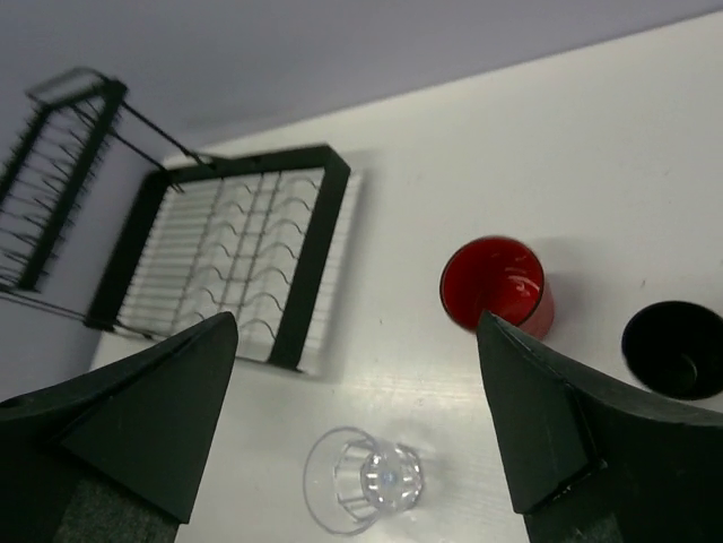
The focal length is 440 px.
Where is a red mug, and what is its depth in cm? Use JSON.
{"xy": [495, 274], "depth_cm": 43.6}
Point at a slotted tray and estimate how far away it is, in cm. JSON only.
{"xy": [227, 234], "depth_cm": 67.0}
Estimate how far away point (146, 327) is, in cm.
68.3
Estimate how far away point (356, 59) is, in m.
0.582
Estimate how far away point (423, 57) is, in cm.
56.2
